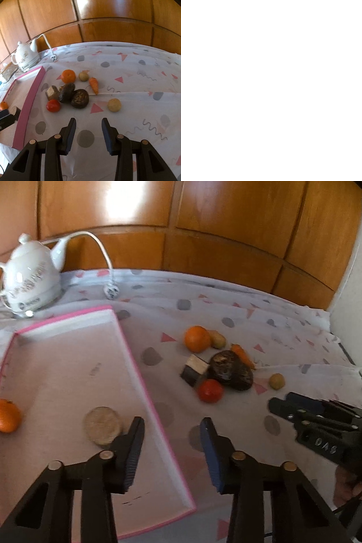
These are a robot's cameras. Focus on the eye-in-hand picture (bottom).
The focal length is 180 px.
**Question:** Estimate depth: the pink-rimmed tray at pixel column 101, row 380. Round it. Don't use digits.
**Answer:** twenty centimetres

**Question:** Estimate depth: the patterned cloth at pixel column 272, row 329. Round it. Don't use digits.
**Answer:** thirty-nine centimetres

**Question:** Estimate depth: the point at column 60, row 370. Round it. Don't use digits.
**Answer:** nineteen centimetres

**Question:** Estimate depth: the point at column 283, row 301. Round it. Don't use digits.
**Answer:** fifty-four centimetres

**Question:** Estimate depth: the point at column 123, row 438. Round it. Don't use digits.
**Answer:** nine centimetres

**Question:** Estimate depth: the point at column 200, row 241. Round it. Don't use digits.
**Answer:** forty-one centimetres

